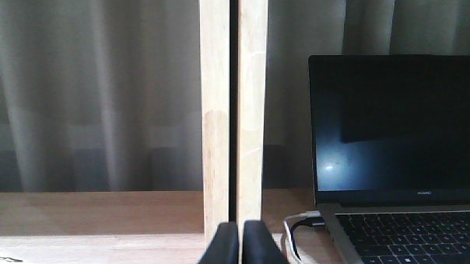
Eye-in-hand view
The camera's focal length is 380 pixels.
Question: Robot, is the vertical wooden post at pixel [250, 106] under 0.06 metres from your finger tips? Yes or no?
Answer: No

